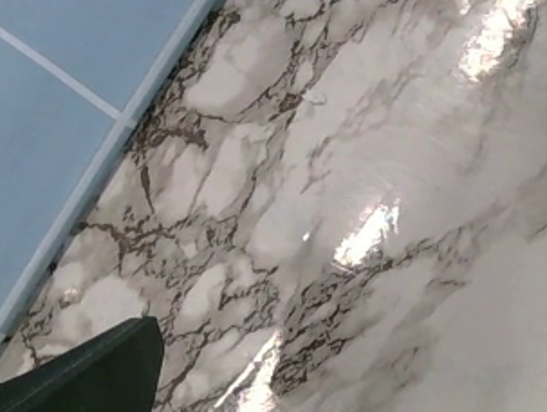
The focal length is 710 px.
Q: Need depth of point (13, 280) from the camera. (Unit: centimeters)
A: approximately 24.6 centimeters
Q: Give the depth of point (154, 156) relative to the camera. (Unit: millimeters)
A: approximately 243 millimeters
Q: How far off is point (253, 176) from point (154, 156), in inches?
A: approximately 1.3 inches
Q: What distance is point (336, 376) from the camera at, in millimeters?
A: approximately 227 millimeters
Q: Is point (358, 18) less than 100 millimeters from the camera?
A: no
